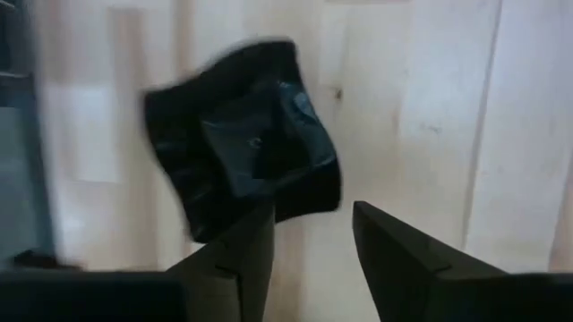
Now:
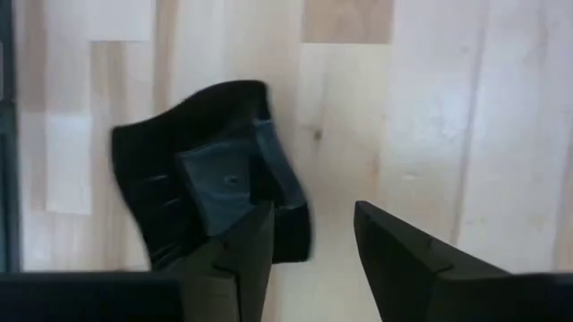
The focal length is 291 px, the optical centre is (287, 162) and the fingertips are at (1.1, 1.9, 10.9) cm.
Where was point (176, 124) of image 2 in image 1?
[203, 89]
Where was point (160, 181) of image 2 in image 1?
[189, 147]
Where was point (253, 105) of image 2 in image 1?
[279, 67]
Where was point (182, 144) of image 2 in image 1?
[207, 110]
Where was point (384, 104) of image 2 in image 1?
[402, 61]
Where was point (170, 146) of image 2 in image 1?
[196, 111]
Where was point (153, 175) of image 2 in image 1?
[182, 141]
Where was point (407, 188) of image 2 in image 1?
[427, 142]
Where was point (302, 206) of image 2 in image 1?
[331, 161]
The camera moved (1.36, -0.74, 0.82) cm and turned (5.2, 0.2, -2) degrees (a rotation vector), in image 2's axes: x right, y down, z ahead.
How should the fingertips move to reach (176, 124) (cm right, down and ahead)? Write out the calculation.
Same point in image 1: (203, 89)
Lens distortion: small
Without the rotation = (203, 89) rotated by (-5.2, -0.2, 2) degrees = (206, 114)
Disparity in x = 206 - 176 = 30 px
Pixels from centre = 206 - 287 = -81 px
Depth = (focal length · move right - pixels from centre · move ahead) / disparity = (291 · 1.36 - (-81) · 0.82) / 30 = (395.76 - (-66.42)) / 30 = 462.18 / 30 = 15.4 cm
Right of the camera = (x - centre x) · depth / focal length = (176 - 287) · 15.4 / 291 = -5.9 cm
Down from the camera = (y - centre y) · depth / focal length = (124 - 162) · 15.4 / 291 = -2.0 cm
Offset = (right, down, depth) - fingertips = (-5.9, -2.0, 15.4) - (1.1, 1.9, 10.9) = (-7.0, -3.9, 4.5) cm
Between the fingers? no
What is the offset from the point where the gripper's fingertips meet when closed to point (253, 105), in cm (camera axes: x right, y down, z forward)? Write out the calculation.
Same point in image 1: (279, 67)
Lens distortion: small
Without the rotation = (279, 67) rotated by (-5.2, -0.2, 2) degrees = (281, 95)
Disparity in x = 281 - 253 = 28 px
Pixels from centre = 281 - 287 = -6 px
Depth = (focal length · move right - pixels from centre · move ahead) / disparity = (291 · 1.36 - (-6) · 0.82) / 28 = (395.76 - (-4.92)) / 28 = 400.68 / 28 = 14.3 cm
Right of the camera = (x - centre x) · depth / focal length = (253 - 287) · 14.3 / 291 = -1.7 cm
Down from the camera = (y - centre y) · depth / focal length = (105 - 162) · 14.3 / 291 = -2.8 cm
Offset = (right, down, depth) - fingertips = (-1.7, -2.8, 14.3) - (1.1, 1.9, 10.9) = (-2.8, -4.7, 3.4) cm
Between the fingers? no
